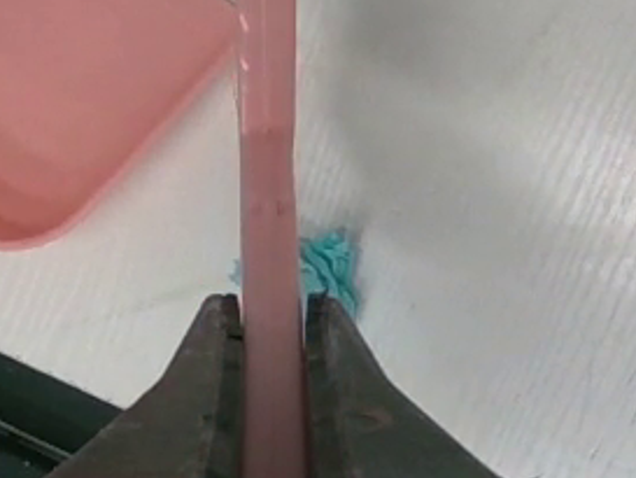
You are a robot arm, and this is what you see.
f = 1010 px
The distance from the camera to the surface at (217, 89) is 36.9 cm.
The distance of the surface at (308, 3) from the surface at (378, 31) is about 2.8 cm.
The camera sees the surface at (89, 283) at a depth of 38.7 cm.
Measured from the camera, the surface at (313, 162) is 36.7 cm away.
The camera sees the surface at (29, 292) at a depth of 39.2 cm.
